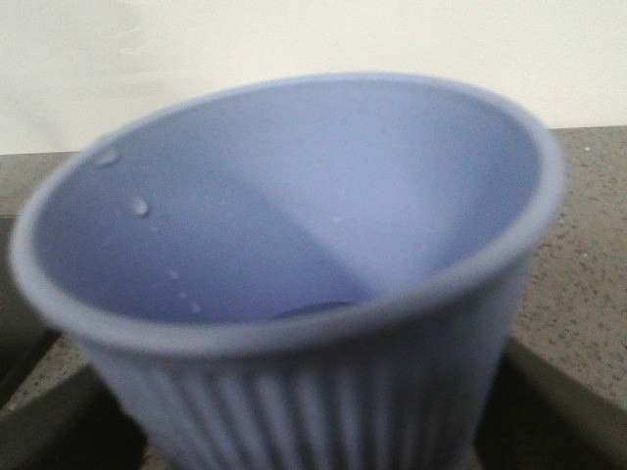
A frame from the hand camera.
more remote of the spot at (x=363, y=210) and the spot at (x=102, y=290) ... The spot at (x=363, y=210)
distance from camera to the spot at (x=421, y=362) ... 2.5 inches
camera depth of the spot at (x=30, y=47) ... 13.4 inches
